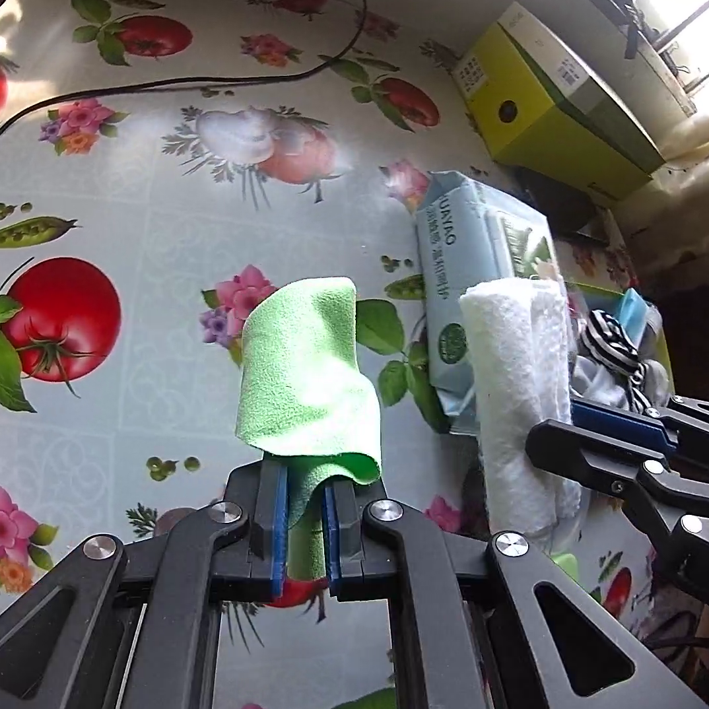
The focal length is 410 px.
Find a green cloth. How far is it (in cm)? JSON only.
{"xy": [307, 403], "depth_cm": 10.3}
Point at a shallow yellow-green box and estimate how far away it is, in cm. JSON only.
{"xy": [541, 110], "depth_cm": 28.8}
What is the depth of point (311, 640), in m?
0.175
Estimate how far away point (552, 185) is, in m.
0.377
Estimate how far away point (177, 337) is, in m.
0.203
